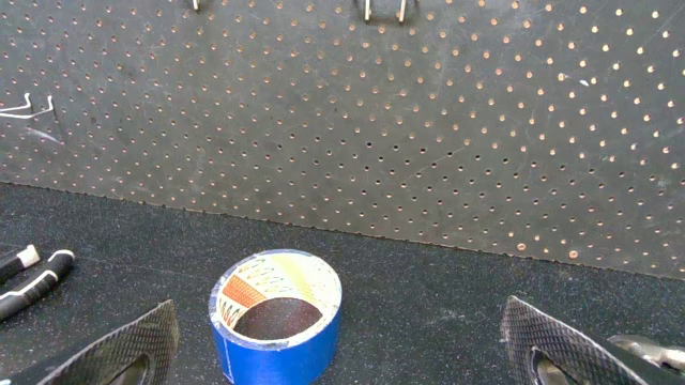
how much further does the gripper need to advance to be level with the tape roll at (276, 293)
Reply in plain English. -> The tape roll at (276, 293) lies ahead of the gripper tips, along the gripper axis, by 0.14 m.
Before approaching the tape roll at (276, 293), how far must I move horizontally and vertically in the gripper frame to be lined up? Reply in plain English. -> To center the tape roll at (276, 293) on the tool axis, the gripper moves 0.06 m left and 0.14 m down.
